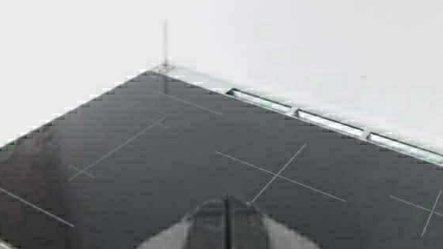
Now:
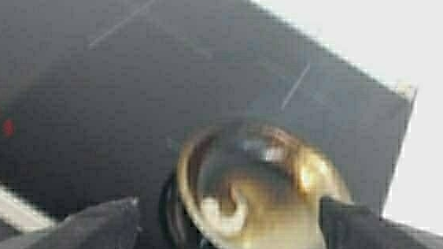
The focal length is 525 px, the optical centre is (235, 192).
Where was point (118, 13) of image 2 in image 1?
[261, 181]
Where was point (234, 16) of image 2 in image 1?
[361, 162]
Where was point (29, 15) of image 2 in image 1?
[192, 198]
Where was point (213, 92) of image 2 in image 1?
[354, 233]
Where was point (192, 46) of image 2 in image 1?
[328, 196]
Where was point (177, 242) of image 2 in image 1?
out of view
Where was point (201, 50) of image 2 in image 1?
[337, 197]
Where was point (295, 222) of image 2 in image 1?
out of view
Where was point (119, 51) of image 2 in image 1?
[267, 213]
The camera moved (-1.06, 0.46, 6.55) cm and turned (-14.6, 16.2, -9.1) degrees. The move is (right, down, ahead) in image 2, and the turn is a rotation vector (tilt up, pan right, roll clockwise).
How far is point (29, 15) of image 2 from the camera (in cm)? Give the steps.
In image 1: (192, 198)
Lens distortion: small
Without the rotation = (192, 198) rotated by (14.6, -16.2, 9.1) degrees = (41, 37)
Parallax in y = 37 − 15 = 22 px
Pixels from centre = 37 − 192 = -155 px
Depth = (focal length × move down − pixels from centre × move ahead) ÷ parallax = (525 × 0.46 − (-155) × 6.55) ÷ 22 = (241.5 − (-1015.25)) ÷ 22 = 1256.75 ÷ 22 = 57.1 cm
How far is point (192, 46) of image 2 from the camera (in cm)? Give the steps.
In image 1: (328, 196)
Lens distortion: small
Without the rotation = (328, 196) rotated by (14.6, -16.2, 9.1) degrees = (188, 63)
Parallax in y = 63 − 46 = 17 px
Pixels from centre = 63 − 192 = -129 px
Depth = (focal length × move down − pixels from centre × move ahead) ÷ parallax = (525 × 0.46 − (-129) × 6.55) ÷ 17 = (241.5 − (-844.95)) ÷ 17 = 1086.45 ÷ 17 = 63.9 cm
